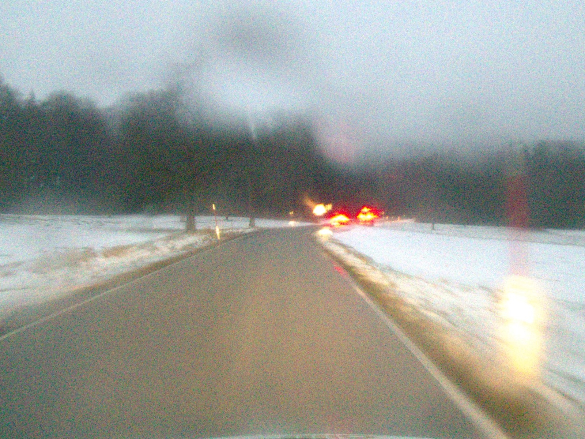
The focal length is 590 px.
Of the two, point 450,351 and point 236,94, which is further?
point 236,94

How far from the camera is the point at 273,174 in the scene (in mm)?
79023

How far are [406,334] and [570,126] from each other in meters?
3.26

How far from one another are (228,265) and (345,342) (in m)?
10.5

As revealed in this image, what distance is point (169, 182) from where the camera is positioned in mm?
47063

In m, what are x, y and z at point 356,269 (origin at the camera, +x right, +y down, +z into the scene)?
(1.87, 1.38, 17.18)

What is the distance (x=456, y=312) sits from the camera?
11.4 meters

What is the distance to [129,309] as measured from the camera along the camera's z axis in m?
9.65

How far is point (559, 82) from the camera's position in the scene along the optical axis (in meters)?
5.98

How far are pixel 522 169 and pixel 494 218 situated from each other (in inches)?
22.0

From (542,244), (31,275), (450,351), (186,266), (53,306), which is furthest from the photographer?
(186,266)

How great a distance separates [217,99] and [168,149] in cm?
486

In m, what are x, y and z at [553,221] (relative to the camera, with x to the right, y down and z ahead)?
(2.69, 0.02, 6.06)

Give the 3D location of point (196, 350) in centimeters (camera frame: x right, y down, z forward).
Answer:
(-111, 143, 681)

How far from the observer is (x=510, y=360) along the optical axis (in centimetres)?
617

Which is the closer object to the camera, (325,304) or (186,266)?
(325,304)

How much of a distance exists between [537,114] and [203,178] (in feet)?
132

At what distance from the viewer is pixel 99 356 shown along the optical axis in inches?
258

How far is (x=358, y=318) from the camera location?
8.91 m

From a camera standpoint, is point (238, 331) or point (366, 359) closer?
point (366, 359)

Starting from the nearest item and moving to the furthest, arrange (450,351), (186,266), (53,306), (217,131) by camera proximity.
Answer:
(450,351)
(53,306)
(186,266)
(217,131)

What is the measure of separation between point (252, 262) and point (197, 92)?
89.0 feet

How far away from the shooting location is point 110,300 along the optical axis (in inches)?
426
